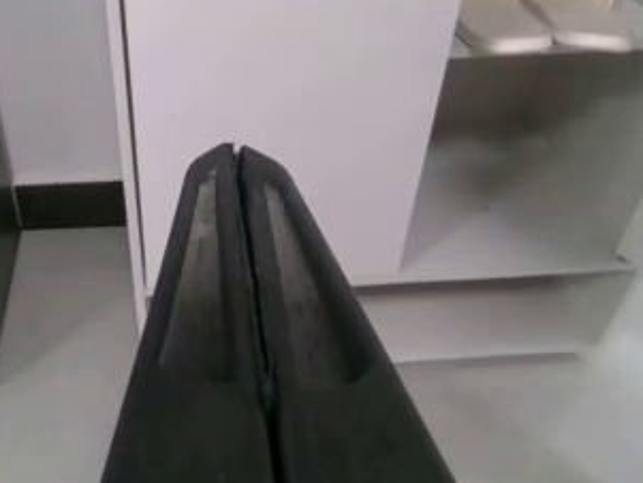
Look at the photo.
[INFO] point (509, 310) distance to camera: 80 centimetres
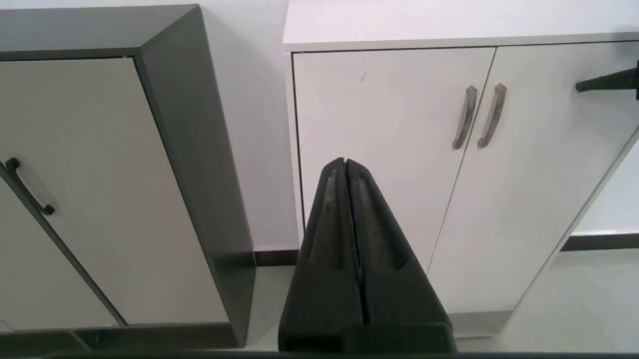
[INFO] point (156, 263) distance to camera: 59 centimetres
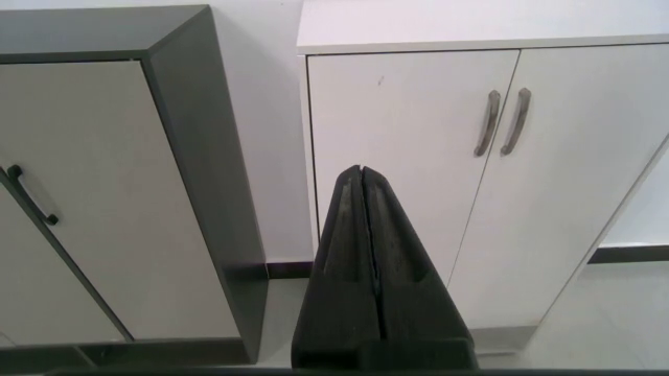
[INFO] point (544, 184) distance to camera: 49 centimetres
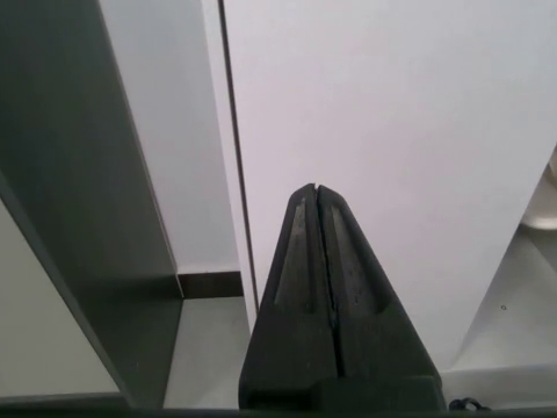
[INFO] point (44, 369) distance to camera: 43 centimetres
